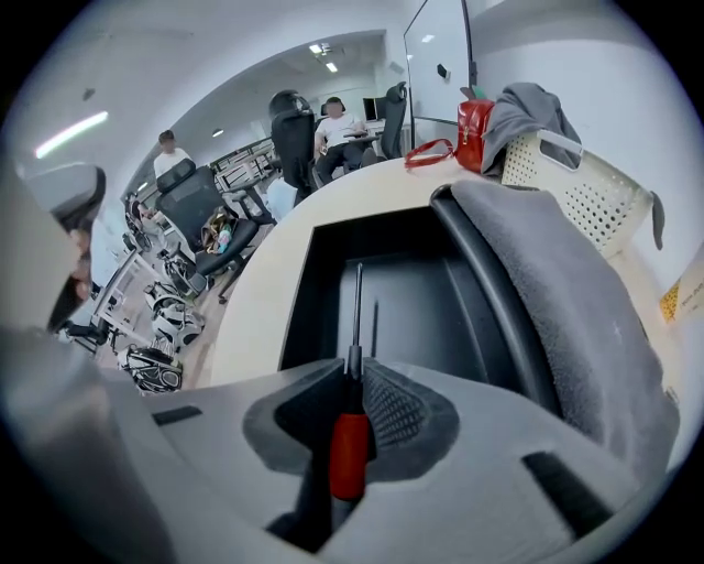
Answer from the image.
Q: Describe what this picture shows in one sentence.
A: A gripper holds a screwdriver with a red handle over a black tray on a pale table, with a grey cloth, a perforated cream basket and a red bag nearby, and people and office chairs in the room behind.
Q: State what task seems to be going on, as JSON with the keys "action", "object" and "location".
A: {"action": "holding, perhaps to pick up or put down", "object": "screwdriver", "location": "over a black tray"}
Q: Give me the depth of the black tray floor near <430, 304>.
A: 14.0 centimeters or so.
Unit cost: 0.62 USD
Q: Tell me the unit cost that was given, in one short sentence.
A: The unit cost is 0.62 USD.
